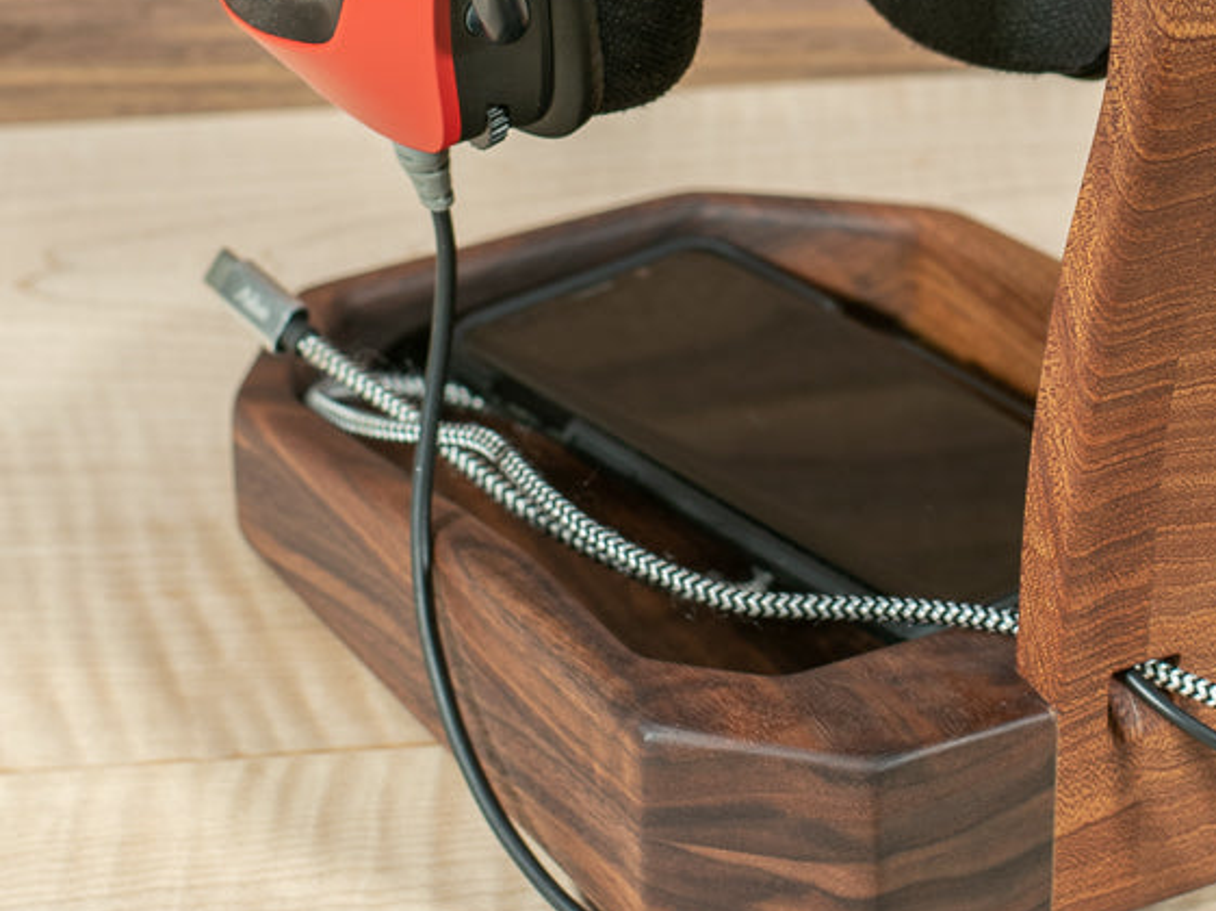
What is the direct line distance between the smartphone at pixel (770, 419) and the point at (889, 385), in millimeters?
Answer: 23 millimeters
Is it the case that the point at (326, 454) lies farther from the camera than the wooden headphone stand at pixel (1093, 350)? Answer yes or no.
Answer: yes
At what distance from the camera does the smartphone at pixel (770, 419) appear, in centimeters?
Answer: 69.6 centimeters
